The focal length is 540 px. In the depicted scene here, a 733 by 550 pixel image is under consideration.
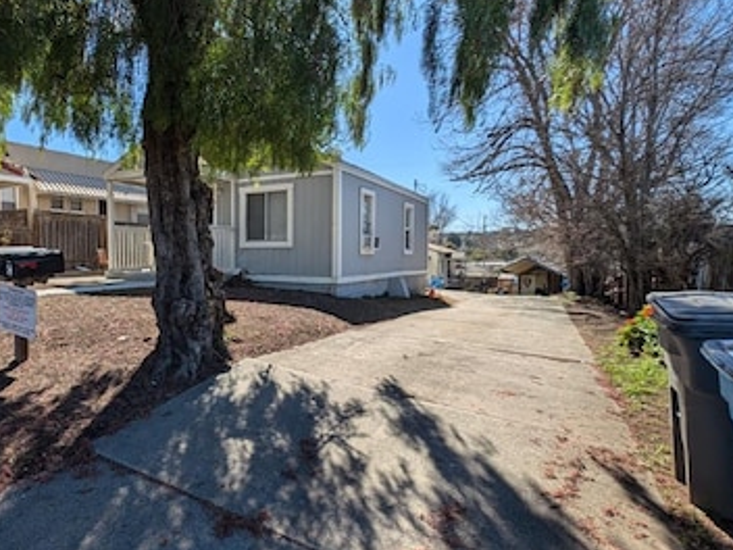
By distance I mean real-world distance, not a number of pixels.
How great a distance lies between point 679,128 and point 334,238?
7655 mm

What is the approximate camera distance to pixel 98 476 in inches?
121

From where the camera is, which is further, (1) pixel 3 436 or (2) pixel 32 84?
(2) pixel 32 84

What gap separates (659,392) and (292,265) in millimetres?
7463

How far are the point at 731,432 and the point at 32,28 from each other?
537 cm

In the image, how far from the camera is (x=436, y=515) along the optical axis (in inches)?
119

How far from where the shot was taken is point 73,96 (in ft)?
16.0

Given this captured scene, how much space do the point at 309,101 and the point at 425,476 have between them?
9.47 ft

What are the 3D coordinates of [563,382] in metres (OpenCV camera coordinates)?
(2.00, 1.14, 6.10)

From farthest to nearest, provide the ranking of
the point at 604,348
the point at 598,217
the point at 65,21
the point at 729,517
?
1. the point at 598,217
2. the point at 604,348
3. the point at 65,21
4. the point at 729,517

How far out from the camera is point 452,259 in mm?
47609

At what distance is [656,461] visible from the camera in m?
4.09

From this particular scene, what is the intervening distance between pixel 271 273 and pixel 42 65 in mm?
7915

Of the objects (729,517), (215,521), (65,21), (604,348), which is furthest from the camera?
(604,348)

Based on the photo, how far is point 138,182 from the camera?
44.5 ft

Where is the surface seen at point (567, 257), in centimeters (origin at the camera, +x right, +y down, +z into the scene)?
(579, -52, 1733)

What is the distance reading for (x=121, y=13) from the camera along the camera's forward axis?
458cm

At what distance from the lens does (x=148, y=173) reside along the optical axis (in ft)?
15.9

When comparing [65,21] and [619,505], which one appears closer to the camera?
[619,505]

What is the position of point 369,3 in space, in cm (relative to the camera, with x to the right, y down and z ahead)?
(-2, -244, 491)

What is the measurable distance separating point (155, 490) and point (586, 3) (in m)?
4.29

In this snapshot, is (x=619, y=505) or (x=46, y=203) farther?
(x=46, y=203)

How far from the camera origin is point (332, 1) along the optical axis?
4.51 meters
